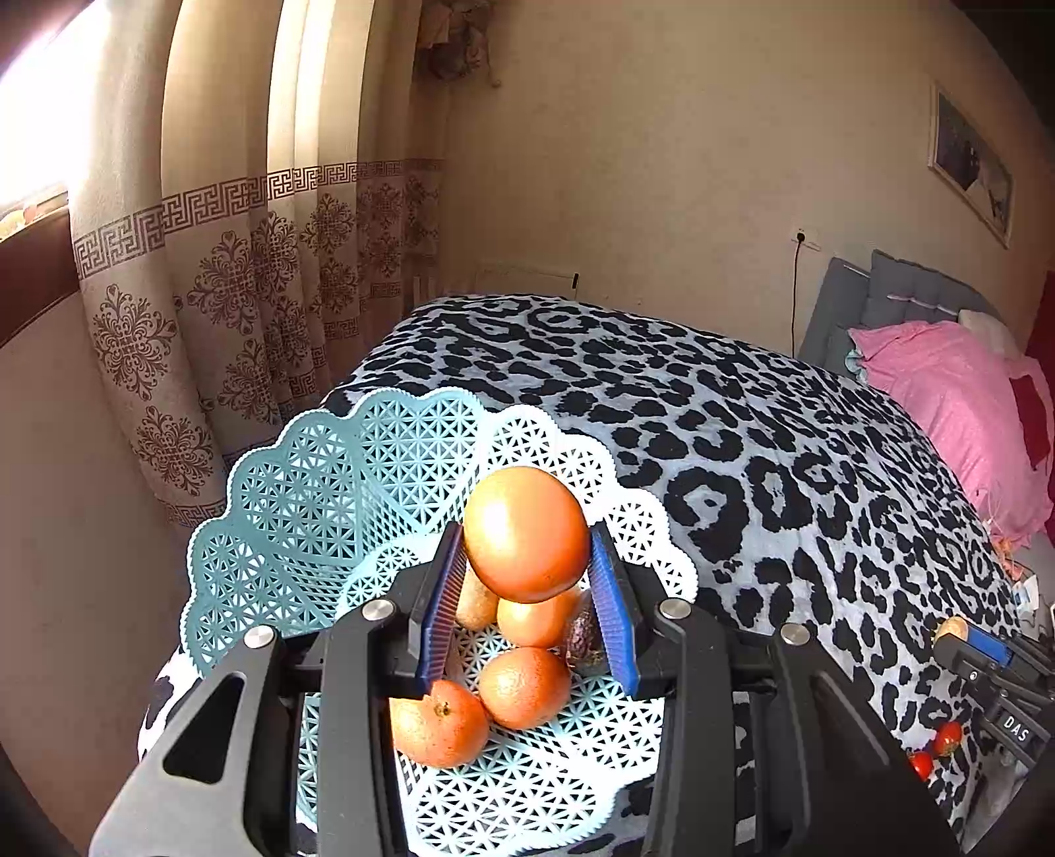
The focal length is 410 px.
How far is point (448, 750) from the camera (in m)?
0.11
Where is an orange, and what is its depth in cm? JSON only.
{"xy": [525, 525], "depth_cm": 10.6}
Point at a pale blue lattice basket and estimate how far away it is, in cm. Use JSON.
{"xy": [353, 498], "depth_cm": 19.7}
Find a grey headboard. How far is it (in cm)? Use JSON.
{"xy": [851, 304], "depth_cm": 127.2}
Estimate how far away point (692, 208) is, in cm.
130.1
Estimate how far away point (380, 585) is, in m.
0.18
